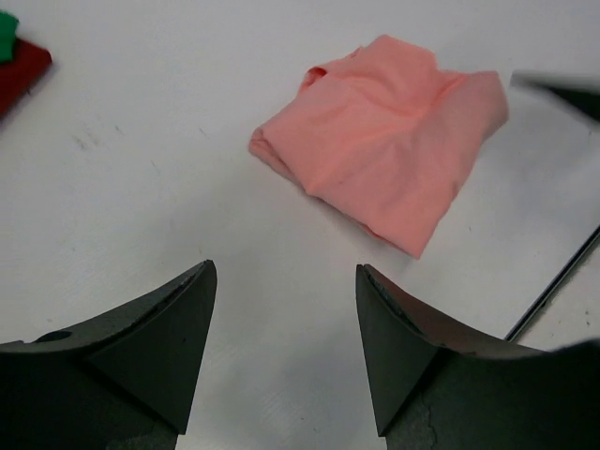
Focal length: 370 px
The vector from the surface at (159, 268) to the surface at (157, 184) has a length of 0.088 meters.
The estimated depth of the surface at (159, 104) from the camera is 0.401 meters.
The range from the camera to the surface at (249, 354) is 0.340 meters.
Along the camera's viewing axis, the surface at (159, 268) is 0.348 meters out.
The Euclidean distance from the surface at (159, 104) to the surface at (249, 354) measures 0.282 meters.
